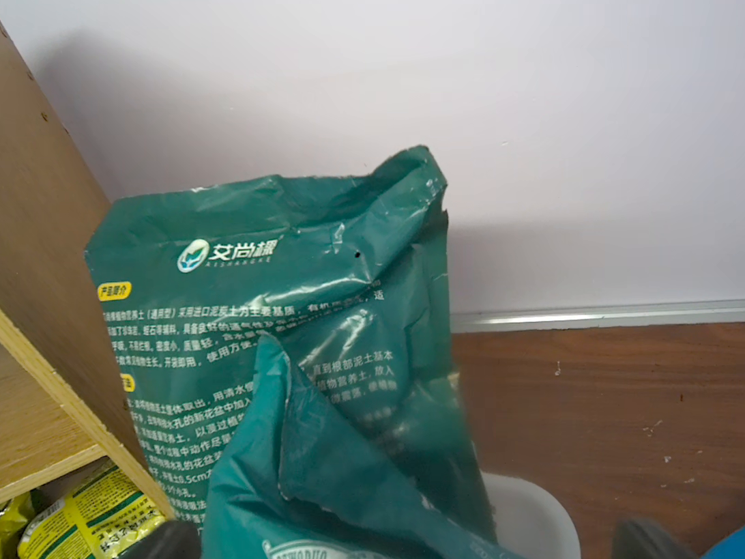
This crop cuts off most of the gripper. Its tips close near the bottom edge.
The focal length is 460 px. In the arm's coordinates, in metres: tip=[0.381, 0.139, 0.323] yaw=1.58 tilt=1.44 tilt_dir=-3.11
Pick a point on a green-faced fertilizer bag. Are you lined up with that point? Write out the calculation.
Green-faced fertilizer bag: pixel (312, 261)
Spot straight below the gripper: below the image
Gap right in the image ≈ -0.031 m
Gap up in the image ≈ 0.126 m
Image right, in the arm's axes = (cos(yaw), sin(yaw)) = (cos(1.58), sin(1.58)) = (-0.009, 1.000)
Image up, in the arm's axes = (-sin(yaw), cos(yaw)) = (-1.000, -0.009)
Move = gap right * image right + gap up * image up = -0.031 * (-0.009, 1.000) + 0.126 * (-1.000, -0.009) = (-0.126, -0.032) m
Goal = tip + move = (0.381, 0.139) + (-0.126, -0.032) = (0.255, 0.107) m
Distance to move = sqrt((-0.126)^2 + (-0.032)^2) = 0.130 m
Lined up (within 0.02 m)? 0.130 >= 0.02, so no
